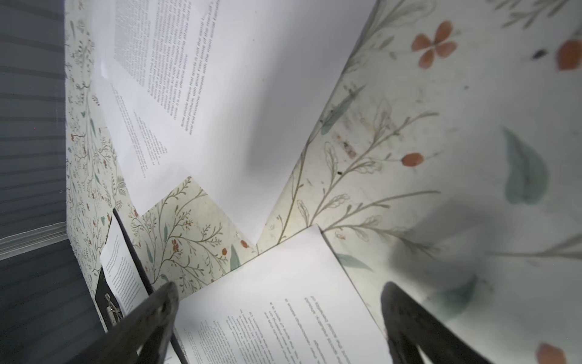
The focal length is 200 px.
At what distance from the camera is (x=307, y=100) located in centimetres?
11.3

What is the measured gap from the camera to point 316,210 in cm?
12.3

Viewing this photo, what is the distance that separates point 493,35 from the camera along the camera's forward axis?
0.070 m

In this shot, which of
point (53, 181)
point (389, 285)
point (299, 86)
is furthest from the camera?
point (53, 181)

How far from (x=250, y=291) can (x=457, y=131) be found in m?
0.173

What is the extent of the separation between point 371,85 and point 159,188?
0.781ft

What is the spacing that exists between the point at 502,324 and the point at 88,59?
0.476m

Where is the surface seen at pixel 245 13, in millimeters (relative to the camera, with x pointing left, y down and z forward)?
(22, -95, 126)

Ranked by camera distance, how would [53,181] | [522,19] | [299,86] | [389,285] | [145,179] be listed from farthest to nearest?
[53,181]
[145,179]
[299,86]
[389,285]
[522,19]

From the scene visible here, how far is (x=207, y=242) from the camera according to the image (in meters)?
0.200

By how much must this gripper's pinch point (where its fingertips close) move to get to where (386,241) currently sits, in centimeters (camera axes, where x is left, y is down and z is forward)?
(-5.4, -2.0, 0.9)

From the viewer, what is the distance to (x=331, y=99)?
0.106m

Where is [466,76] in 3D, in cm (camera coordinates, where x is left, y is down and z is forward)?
(-6.9, -3.5, 7.6)

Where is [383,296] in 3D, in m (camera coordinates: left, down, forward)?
(-0.048, 0.053, 0.096)

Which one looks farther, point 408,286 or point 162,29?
point 162,29

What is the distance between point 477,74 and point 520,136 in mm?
25

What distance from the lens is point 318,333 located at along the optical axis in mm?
140

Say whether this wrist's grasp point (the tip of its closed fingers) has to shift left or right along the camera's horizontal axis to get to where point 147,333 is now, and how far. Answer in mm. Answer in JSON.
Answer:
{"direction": "left", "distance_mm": 45}

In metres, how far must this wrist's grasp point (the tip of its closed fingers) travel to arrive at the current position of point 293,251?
0.046

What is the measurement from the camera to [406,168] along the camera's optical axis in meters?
0.092

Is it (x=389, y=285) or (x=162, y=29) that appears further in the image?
(x=162, y=29)

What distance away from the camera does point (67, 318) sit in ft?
2.121

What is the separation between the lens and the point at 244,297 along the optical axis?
18.1cm

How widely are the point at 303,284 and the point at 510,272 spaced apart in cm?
10.1

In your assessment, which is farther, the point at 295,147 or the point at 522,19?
the point at 295,147

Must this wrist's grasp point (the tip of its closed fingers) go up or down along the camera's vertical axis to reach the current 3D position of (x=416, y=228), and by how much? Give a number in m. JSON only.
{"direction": "up", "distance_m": 0.028}

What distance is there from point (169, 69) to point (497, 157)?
0.741 ft
